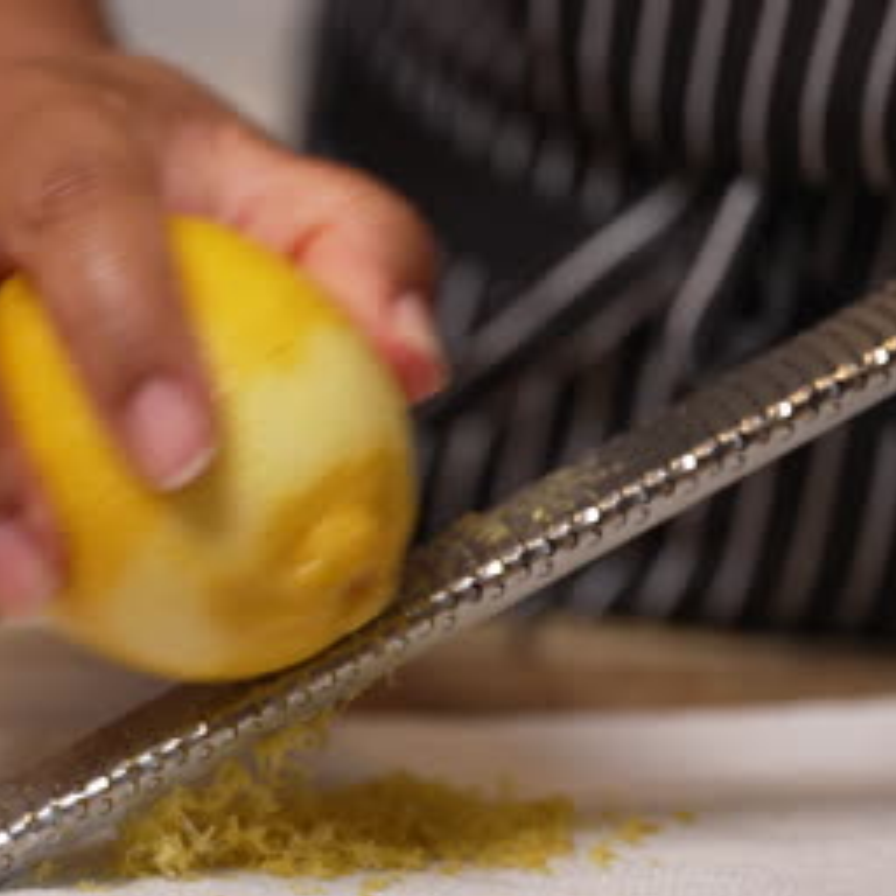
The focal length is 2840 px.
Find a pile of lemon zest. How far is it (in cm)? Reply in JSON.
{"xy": [337, 824], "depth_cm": 45.0}
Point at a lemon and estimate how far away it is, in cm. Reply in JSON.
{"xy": [257, 491], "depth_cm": 39.3}
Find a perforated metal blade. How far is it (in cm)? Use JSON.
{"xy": [533, 544], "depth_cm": 42.4}
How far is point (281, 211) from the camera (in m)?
0.434
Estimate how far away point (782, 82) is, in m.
0.531
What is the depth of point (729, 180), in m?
0.566
